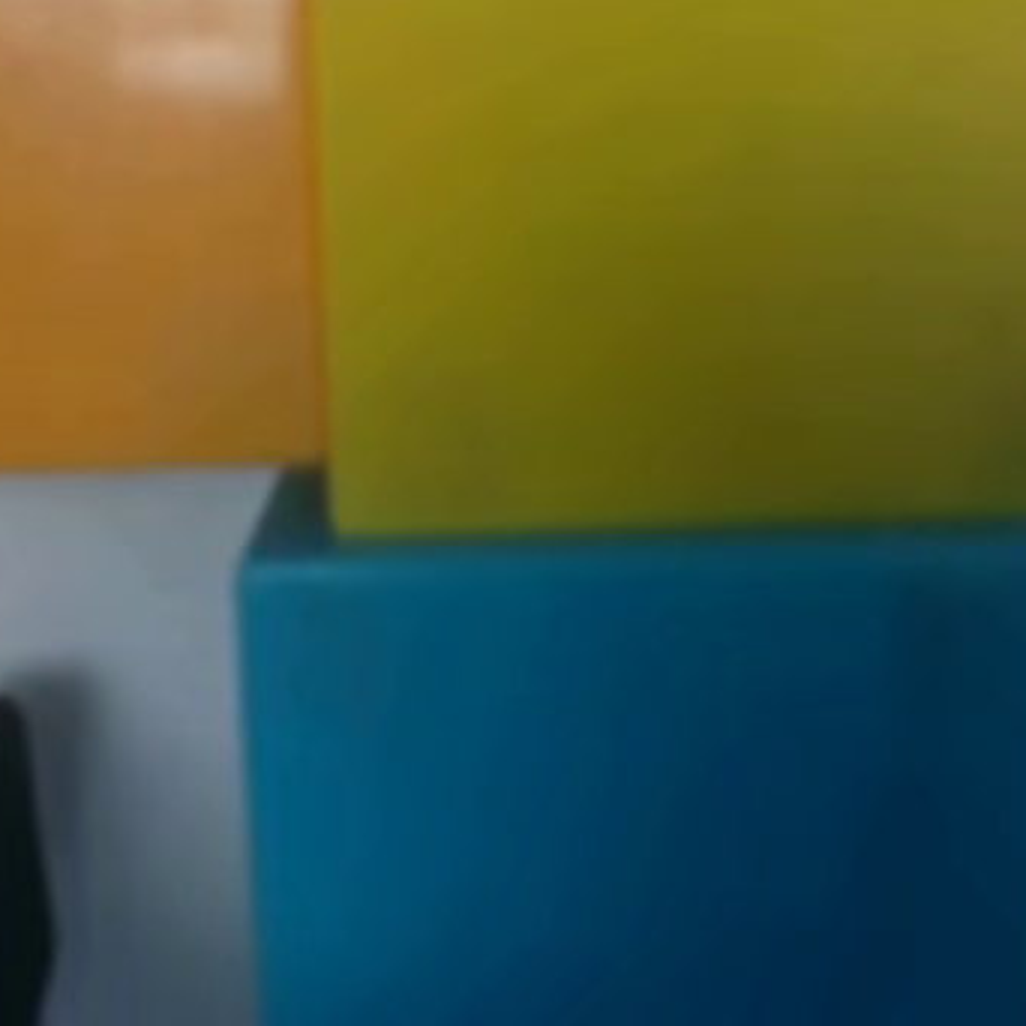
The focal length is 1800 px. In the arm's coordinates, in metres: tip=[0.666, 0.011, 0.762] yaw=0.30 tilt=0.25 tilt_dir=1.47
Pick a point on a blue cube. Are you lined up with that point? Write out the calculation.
Blue cube: pixel (652, 772)
Where the gripper would land: (594, 781)
Offset right in the picture ~ 0.000 m
Offset up in the picture ~ 0.010 m
Picture right, in the arm's axes = (cos(yaw), sin(yaw)) = (cos(0.30), sin(0.30)) = (0.955, 0.296)
Picture up, in the arm's axes = (-sin(yaw), cos(yaw)) = (-0.296, 0.955)
Move = offset right * picture right + offset up * picture up = 0.000 * (0.955, 0.296) + 0.010 * (-0.296, 0.955) = (-0.003, 0.010) m
Goal = tip + move = (0.666, 0.011) + (-0.003, 0.010) = (0.663, 0.021) m
Distance to move = sqrt((-0.003)**2 + 0.010**2) = 0.010 m
Lined up (within 0.02 m)? 0.010 < 0.02, so yes
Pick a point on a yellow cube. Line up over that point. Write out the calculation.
Yellow cube: pixel (742, 97)
Where the gripper would land: (594, 781)
Offset right in the picture ~ 0.005 m
Offset up in the picture ~ 0.046 m
Picture right, in the arm's axes = (cos(yaw), sin(yaw)) = (cos(0.30), sin(0.30)) = (0.955, 0.296)
Picture up, in the arm's axes = (-sin(yaw), cos(yaw)) = (-0.296, 0.955)
Move = offset right * picture right + offset up * picture up = 0.005 * (0.955, 0.296) + 0.046 * (-0.296, 0.955) = (-0.009, 0.045) m
Goal = tip + move = (0.666, 0.011) + (-0.009, 0.045) = (0.657, 0.056) m
Distance to move = sqrt((-0.009)**2 + 0.045**2) = 0.046 m
Lined up before moving (within 0.02 m)? 0.046 >= 0.02, so no
